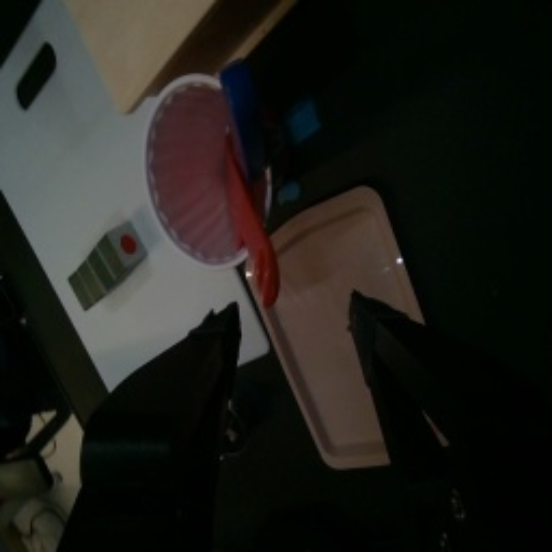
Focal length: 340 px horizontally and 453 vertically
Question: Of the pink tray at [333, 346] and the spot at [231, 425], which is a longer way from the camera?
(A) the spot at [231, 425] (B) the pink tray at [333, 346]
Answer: (A)

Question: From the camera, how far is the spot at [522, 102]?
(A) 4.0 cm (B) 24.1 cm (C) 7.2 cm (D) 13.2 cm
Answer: (B)

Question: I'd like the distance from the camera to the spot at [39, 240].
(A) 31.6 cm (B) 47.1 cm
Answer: (B)

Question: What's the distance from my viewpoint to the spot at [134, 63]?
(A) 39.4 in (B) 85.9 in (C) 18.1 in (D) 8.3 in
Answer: (D)

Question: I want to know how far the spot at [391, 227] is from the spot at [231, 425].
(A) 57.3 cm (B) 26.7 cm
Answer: (B)

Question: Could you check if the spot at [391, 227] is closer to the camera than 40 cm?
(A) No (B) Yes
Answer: (B)

